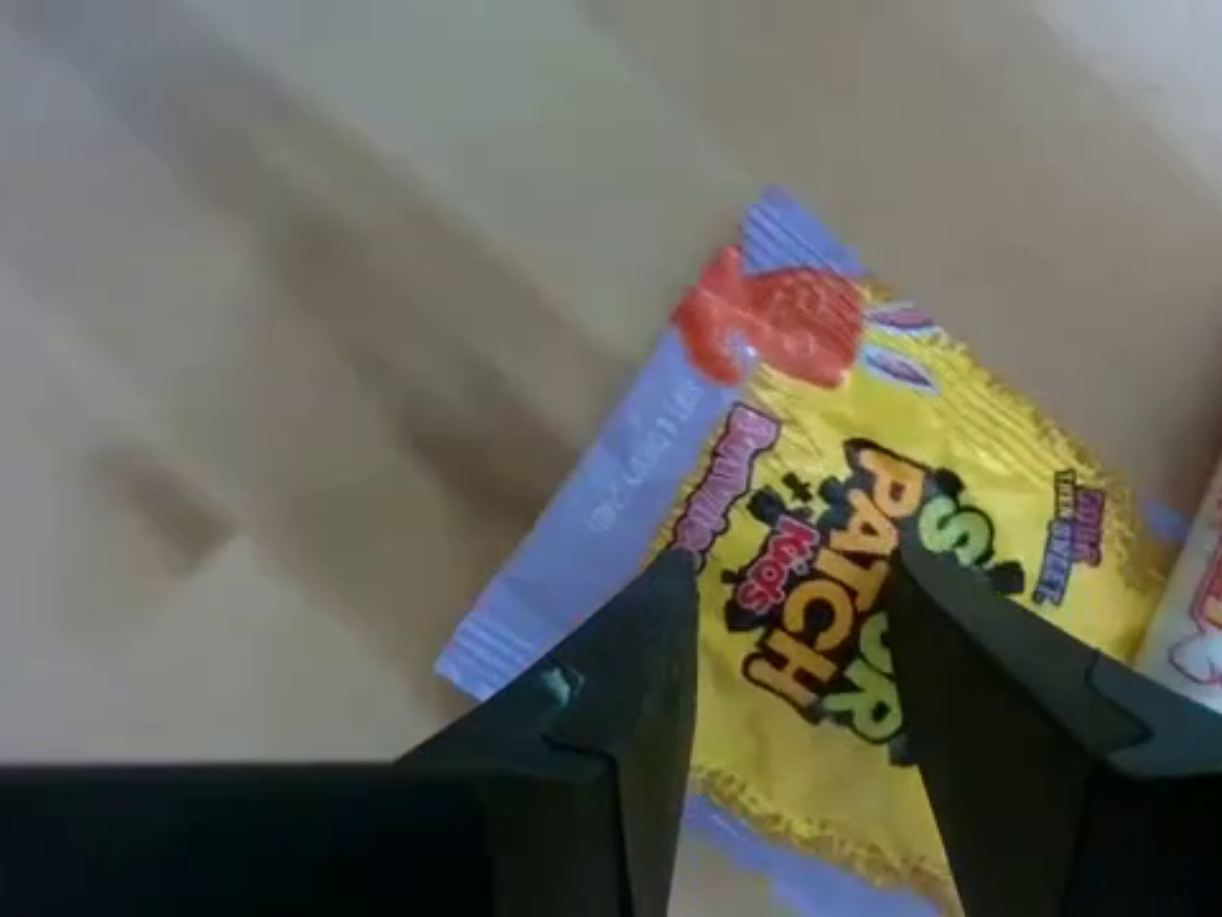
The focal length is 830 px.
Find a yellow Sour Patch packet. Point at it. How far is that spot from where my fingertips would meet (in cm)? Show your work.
Where the fingertips would meet: pixel (816, 597), depth ≈ 10.9 cm
Yellow Sour Patch packet: pixel (815, 436), depth ≈ 11.8 cm
Forward = object depth - fingertip depth = 11.8 - 10.9 = 0.9 cm
Right of the fingertips ≈ 0.1 cm
Down from the fingertips ≈ -2.1 cm
Straight-line distance = √(forward² + right² + down²) = √(0.9² + 0.1² + (-2.1)²) = 2.3 cm
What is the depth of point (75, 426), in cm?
12.1
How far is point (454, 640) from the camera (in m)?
0.123
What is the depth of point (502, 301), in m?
0.120
